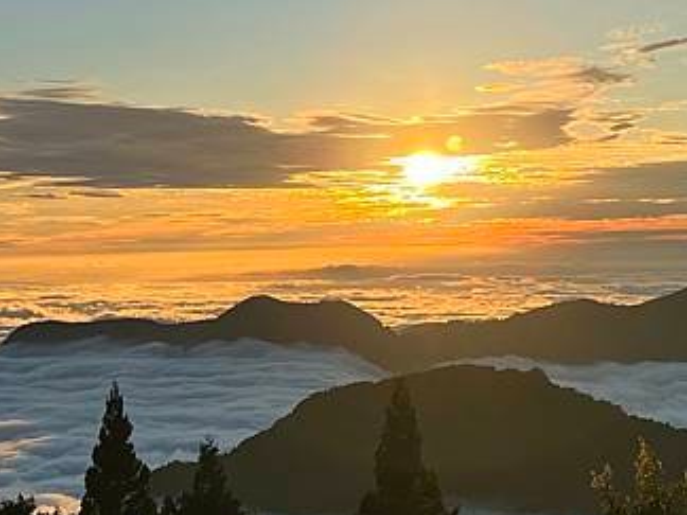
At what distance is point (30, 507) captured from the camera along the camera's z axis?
82.7 feet

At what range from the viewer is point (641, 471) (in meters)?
29.5

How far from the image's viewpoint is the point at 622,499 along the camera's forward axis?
30693mm

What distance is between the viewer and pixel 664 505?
2968cm

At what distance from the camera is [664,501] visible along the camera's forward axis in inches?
1174
